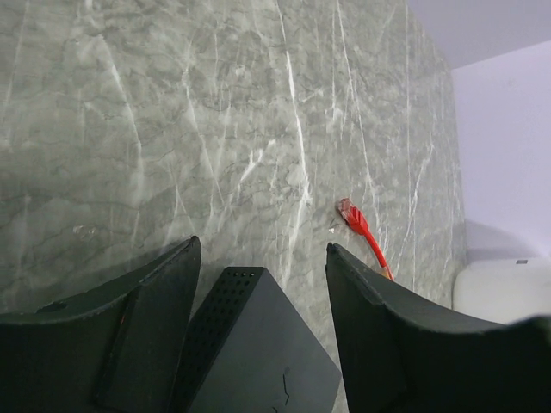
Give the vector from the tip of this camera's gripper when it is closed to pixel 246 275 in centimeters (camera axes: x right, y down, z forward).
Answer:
(-0.6, 1.2, 0.1)

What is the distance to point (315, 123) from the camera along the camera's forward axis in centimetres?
24.9

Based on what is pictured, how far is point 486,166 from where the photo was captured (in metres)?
0.73

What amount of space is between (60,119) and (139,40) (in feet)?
0.17

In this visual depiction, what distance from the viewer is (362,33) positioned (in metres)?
0.33

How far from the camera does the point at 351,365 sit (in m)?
0.10

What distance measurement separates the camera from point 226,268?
16.7cm

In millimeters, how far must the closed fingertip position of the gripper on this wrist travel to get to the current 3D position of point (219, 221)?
30

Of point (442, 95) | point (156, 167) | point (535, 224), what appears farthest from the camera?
point (535, 224)

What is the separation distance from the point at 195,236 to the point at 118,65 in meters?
0.08

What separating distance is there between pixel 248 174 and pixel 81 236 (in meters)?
0.09

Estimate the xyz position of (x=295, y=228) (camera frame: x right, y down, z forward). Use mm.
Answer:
(14, 13, 219)

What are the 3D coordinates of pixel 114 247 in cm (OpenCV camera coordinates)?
(-6.0, 1.4, 12.5)

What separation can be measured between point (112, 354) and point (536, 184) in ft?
2.73

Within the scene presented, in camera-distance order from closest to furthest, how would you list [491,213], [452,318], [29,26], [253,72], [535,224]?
1. [452,318]
2. [29,26]
3. [253,72]
4. [535,224]
5. [491,213]

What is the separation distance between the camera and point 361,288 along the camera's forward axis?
9.3 cm

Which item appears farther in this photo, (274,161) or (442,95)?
(442,95)

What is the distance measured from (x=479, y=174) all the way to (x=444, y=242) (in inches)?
11.02

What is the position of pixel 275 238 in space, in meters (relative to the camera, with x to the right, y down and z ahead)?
(0.000, 0.018, 0.201)

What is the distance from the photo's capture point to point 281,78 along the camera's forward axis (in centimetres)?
21.7

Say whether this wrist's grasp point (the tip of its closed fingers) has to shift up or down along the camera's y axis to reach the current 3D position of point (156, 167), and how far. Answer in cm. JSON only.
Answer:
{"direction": "up", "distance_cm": 3.5}

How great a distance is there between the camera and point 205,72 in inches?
6.56

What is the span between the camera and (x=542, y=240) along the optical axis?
675 mm

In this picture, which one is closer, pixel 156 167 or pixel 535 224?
pixel 156 167

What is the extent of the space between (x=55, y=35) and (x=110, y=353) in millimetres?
107

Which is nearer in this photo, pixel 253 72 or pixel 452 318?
pixel 452 318

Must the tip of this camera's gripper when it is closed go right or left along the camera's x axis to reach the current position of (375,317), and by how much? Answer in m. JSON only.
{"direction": "right", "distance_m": 0.030}
